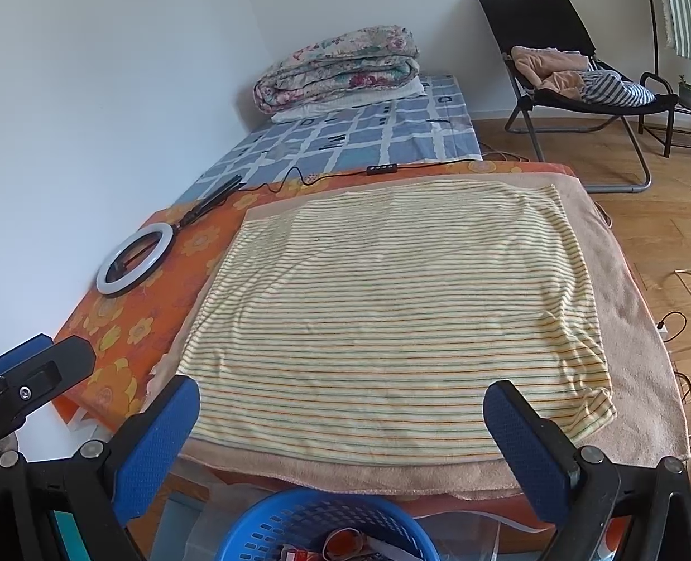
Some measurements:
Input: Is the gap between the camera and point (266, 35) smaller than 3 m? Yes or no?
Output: Yes
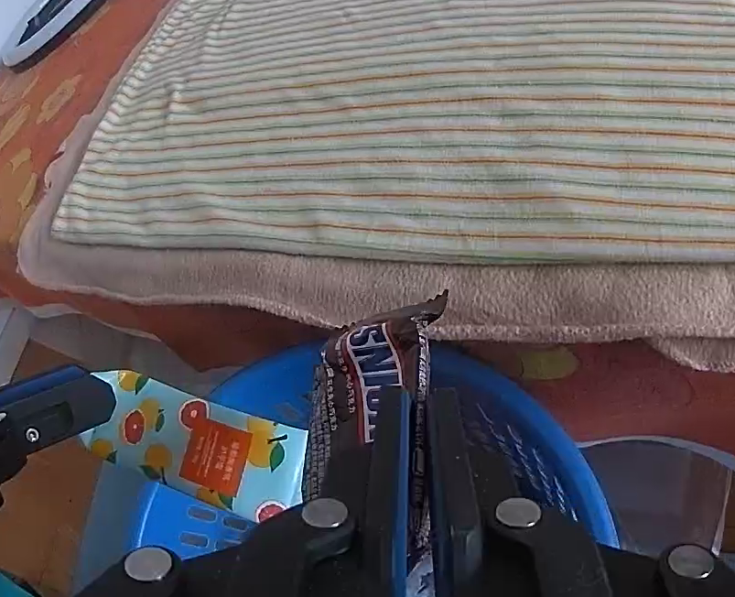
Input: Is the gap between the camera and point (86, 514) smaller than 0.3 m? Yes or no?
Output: No
